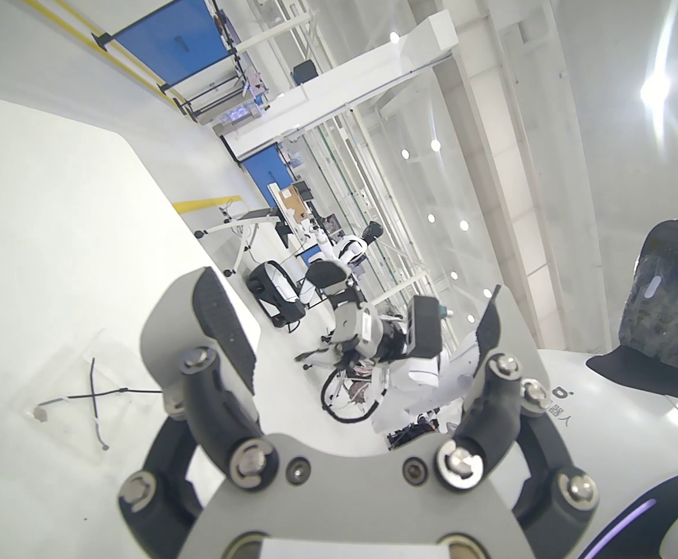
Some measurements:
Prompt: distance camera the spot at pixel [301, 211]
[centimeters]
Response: approximately 280.4 centimeters

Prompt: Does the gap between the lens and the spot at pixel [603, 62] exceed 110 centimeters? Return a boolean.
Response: true

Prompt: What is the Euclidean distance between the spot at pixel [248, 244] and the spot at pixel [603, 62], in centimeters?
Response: approximately 395.8 centimeters

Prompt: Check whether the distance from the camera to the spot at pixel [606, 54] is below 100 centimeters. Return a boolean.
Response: false

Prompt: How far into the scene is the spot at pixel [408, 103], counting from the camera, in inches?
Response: approximately 195.3 inches

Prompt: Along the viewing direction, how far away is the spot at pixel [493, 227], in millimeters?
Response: approximately 4682 millimeters

